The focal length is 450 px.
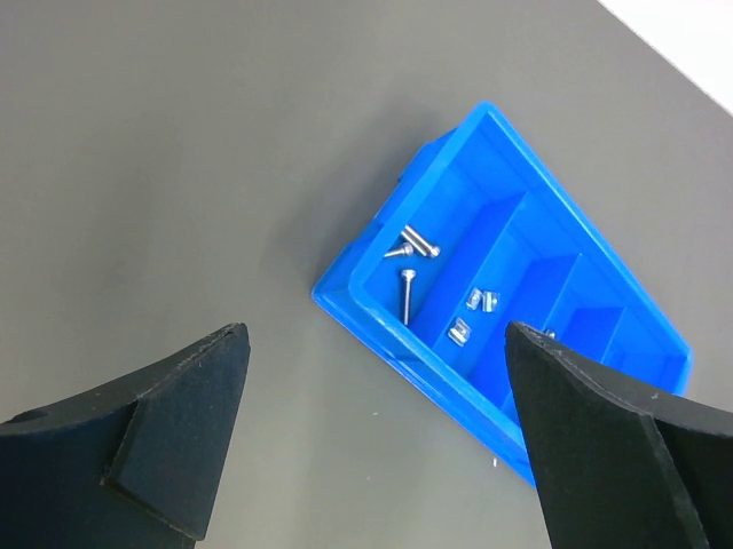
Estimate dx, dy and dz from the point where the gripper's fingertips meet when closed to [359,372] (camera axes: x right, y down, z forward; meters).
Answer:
(-0.012, 0.061, 0.219)

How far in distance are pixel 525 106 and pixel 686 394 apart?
0.434m

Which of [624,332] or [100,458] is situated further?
[624,332]

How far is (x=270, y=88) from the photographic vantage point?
0.356 m

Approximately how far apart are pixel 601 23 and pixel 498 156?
1.168 feet

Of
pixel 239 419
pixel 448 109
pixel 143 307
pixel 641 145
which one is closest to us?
pixel 143 307

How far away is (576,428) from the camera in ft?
0.311

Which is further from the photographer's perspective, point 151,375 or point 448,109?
point 448,109

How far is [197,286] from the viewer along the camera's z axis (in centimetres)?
31.6

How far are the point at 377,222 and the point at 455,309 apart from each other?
93 millimetres

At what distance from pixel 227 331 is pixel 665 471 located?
11.1cm

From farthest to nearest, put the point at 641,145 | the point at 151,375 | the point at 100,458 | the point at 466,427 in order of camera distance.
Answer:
1. the point at 641,145
2. the point at 466,427
3. the point at 151,375
4. the point at 100,458

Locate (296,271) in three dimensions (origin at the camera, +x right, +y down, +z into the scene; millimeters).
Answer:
(-60, -3, 351)

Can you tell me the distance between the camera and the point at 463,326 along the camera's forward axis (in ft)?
1.346

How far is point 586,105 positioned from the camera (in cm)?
54.5

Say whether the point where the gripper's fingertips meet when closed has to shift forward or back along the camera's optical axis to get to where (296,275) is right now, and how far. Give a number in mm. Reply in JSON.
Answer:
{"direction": "forward", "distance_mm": 201}

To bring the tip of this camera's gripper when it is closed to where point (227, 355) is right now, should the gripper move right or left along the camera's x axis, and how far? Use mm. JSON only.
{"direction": "left", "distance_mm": 43}

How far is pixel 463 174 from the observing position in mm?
423

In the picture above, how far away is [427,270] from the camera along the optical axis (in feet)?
1.328

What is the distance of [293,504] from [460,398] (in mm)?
149

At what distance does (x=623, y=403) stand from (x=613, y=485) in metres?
0.015

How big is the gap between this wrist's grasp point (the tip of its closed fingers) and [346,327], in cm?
21.1

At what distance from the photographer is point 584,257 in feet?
1.376

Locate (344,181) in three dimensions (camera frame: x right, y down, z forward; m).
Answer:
(-0.024, -0.079, 0.378)

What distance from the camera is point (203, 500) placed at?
111mm

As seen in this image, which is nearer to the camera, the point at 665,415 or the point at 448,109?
the point at 665,415

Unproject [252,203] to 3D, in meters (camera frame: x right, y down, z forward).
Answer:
(-0.091, -0.055, 0.340)
